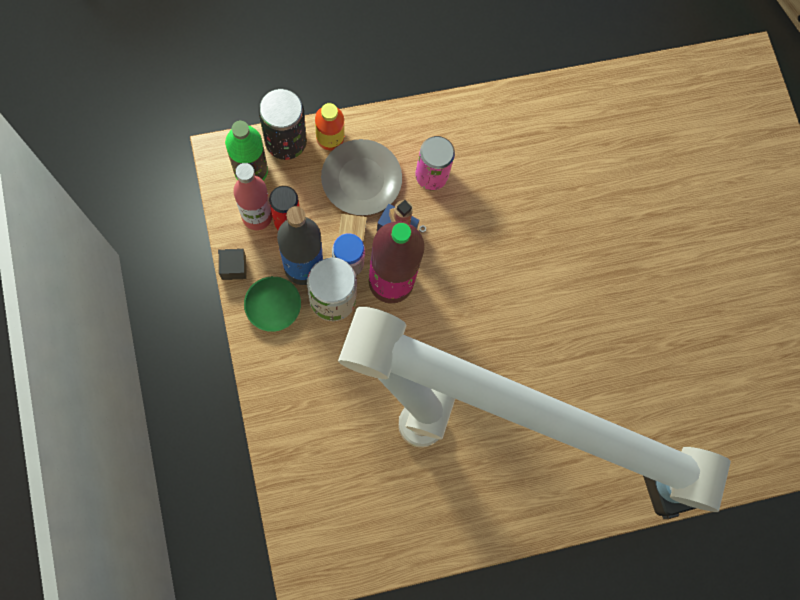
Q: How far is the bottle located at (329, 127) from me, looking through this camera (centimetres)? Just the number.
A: 173
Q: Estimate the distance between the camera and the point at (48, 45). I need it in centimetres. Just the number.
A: 254
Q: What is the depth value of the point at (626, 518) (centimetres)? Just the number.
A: 168
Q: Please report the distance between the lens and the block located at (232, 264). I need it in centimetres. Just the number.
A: 170
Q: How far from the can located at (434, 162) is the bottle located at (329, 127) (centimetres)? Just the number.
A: 21
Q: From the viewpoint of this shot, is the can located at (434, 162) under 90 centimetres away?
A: nope
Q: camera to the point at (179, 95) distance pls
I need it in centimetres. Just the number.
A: 253
